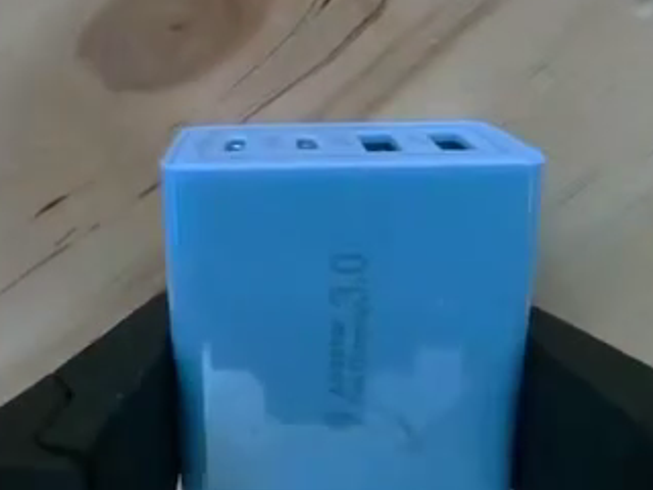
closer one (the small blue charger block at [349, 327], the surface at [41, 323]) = the small blue charger block at [349, 327]
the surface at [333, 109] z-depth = 4 inches
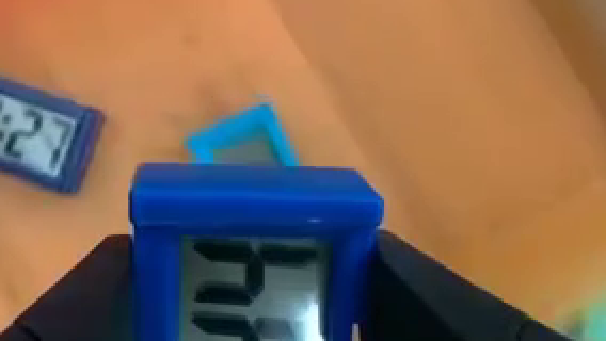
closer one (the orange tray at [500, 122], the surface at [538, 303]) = the surface at [538, 303]
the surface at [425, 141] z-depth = 11 inches
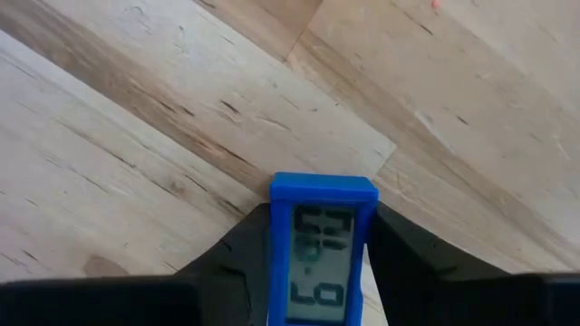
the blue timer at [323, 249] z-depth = 4 inches
